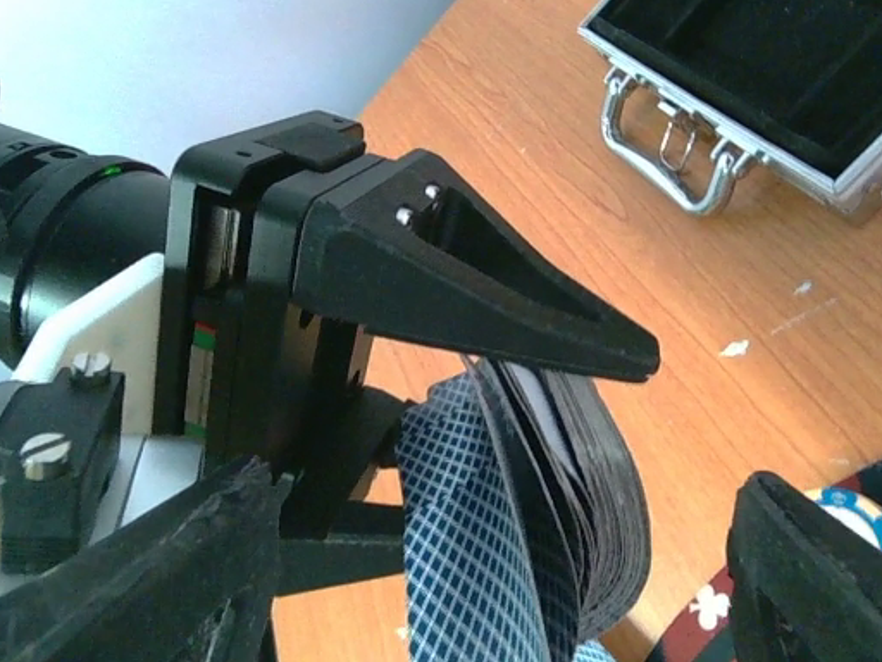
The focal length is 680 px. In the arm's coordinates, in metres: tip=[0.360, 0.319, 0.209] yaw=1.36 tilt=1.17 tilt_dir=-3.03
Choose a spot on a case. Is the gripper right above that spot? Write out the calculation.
Case: at (798, 71)
Going straight down, the gripper lands at: (632, 533)
Error right in the image ~ 0.036 m
Error up in the image ~ 0.230 m
Image right, in the arm's axes = (cos(yaw), sin(yaw)) = (cos(1.36), sin(1.36)) = (0.209, 0.978)
Image up, in the arm's axes = (-sin(yaw), cos(yaw)) = (-0.978, 0.209)
Move = error right * image right + error up * image up = 0.036 * (0.209, 0.978) + 0.230 * (-0.978, 0.209) = (-0.217, 0.083) m
New position = tip + move = (0.360, 0.319) + (-0.217, 0.083) = (0.143, 0.402) m
Length of the move = sqrt((-0.217)**2 + 0.083**2) = 0.232 m
Lined up (within 0.02 m)? 0.232 >= 0.02, so no
